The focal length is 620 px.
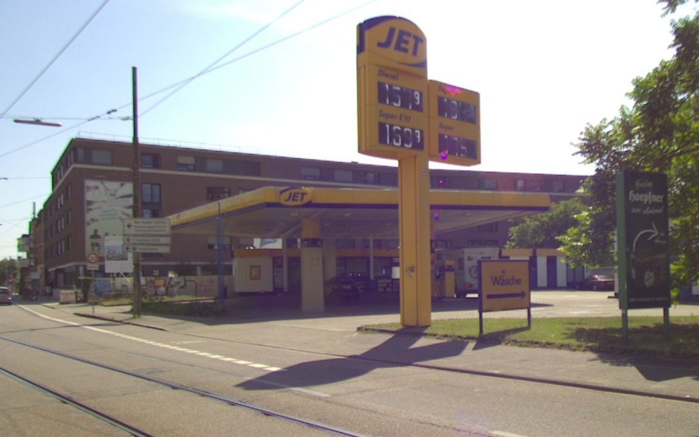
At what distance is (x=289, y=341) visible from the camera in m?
16.3

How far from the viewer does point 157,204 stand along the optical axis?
75.7 meters

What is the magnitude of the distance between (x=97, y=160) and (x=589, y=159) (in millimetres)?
68551

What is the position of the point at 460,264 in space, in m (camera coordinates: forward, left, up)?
(34.97, -6.45, -2.53)

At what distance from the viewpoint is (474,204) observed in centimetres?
3058

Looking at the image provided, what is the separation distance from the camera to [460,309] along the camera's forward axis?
26.7m

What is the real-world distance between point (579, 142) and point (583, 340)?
5.04 m

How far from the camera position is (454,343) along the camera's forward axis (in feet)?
43.9

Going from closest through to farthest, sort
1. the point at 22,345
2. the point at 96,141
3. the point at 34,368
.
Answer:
the point at 34,368, the point at 22,345, the point at 96,141

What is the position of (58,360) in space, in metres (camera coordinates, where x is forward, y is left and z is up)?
(13.42, 6.00, -2.91)

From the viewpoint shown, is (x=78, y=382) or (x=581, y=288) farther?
(x=581, y=288)

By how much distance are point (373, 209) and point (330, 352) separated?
16.4 meters

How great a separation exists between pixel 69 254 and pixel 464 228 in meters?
52.3

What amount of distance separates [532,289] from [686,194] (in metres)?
4.17

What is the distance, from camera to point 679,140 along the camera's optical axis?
15.0 m

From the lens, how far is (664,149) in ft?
45.0

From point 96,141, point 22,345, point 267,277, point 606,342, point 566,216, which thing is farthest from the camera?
point 96,141

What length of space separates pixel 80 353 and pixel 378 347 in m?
6.88

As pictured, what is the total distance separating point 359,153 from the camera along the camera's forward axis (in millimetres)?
16074

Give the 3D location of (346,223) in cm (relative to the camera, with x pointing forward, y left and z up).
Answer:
(3786, 10, -31)

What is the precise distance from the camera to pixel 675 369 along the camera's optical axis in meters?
8.64

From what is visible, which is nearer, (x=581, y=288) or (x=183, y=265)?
(x=581, y=288)
